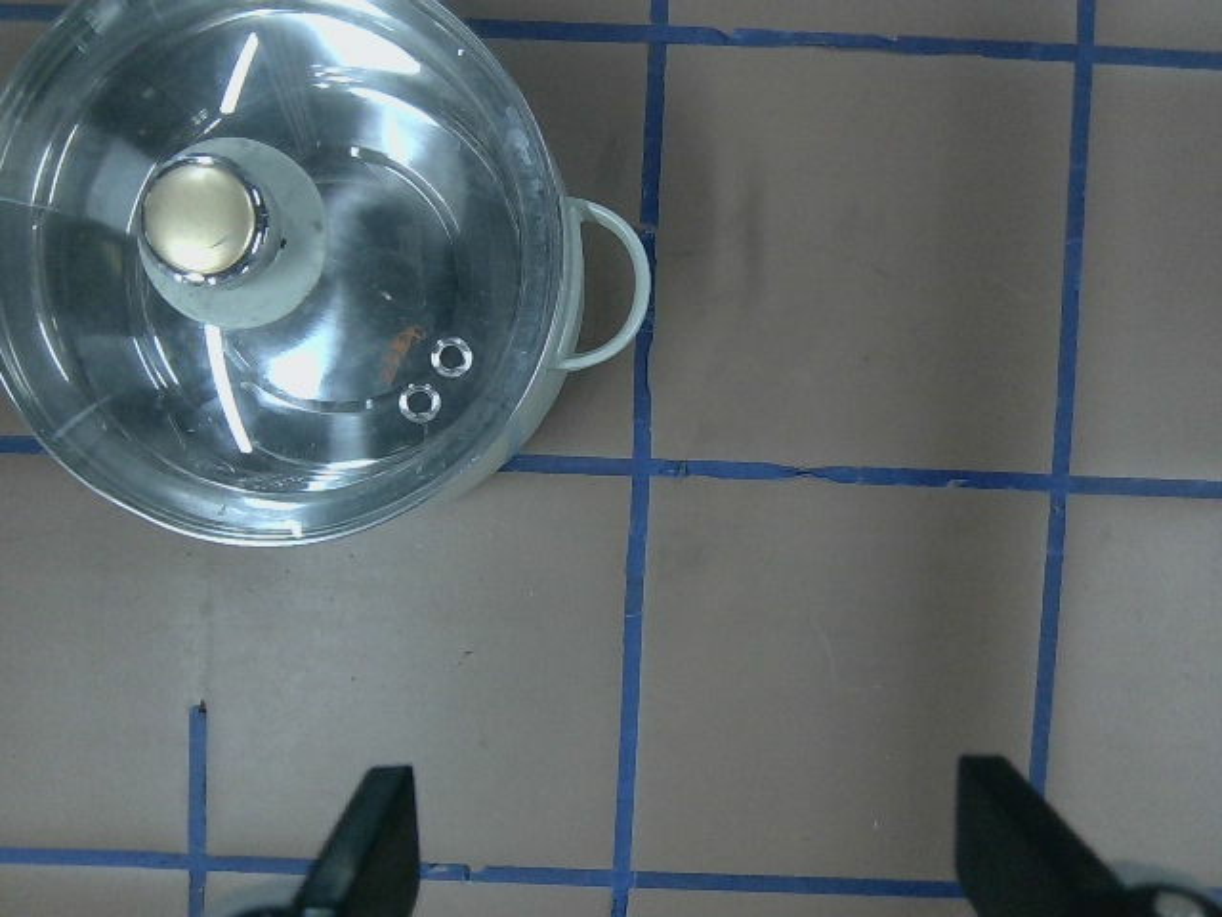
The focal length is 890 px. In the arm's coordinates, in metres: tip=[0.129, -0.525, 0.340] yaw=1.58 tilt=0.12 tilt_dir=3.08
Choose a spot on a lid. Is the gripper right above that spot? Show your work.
Lid: at (344, 381)
Spot straight below the gripper: (634, 565)
Error right in the picture ~ -0.130 m
Error up in the picture ~ 0.096 m
Picture right, in the arm's axes = (cos(yaw), sin(yaw)) = (cos(1.58), sin(1.58)) = (-0.009, 1.000)
Picture up, in the arm's axes = (-sin(yaw), cos(yaw)) = (-1.000, -0.009)
Move = error right * picture right + error up * picture up = -0.130 * (-0.009, 1.000) + 0.096 * (-1.000, -0.009) = (-0.095, -0.131) m
New position = tip + move = (0.129, -0.525) + (-0.095, -0.131) = (0.034, -0.656) m
Distance to move = sqrt((-0.095)**2 + (-0.131)**2) = 0.162 m
Lined up (within 0.02 m)? 0.162 >= 0.02, so no
